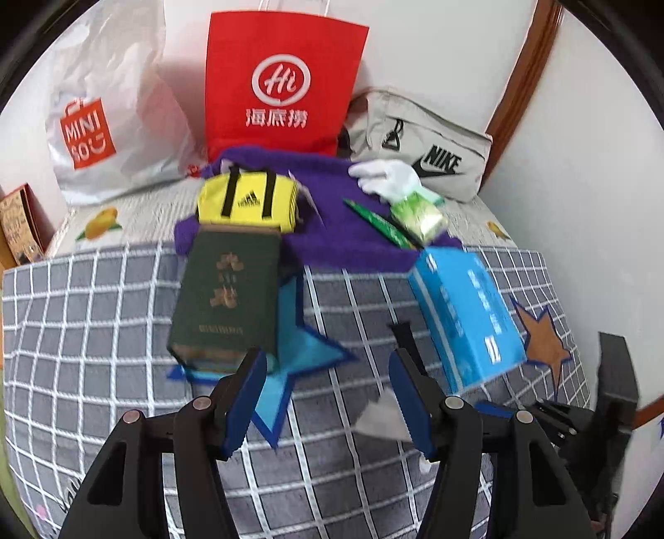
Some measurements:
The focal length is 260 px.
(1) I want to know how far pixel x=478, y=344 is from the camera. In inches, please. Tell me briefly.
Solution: Relative to the camera, pixel x=478, y=344 sits at a depth of 8.1 in.
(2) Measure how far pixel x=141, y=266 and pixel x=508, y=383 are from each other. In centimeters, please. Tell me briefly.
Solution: distance from pixel x=141, y=266 to pixel x=508, y=383 is roughly 44.7 cm
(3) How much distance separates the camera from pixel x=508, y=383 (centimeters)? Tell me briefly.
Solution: Looking through the camera, pixel x=508, y=383 is about 24.3 cm away.
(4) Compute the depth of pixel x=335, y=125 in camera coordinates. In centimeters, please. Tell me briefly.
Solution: From the viewpoint of this photo, pixel x=335, y=125 is 36.0 cm away.
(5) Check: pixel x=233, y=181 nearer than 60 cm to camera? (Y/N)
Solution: Y.
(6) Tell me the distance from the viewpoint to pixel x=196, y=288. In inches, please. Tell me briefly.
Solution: The distance between the lens and pixel x=196, y=288 is 6.7 in.
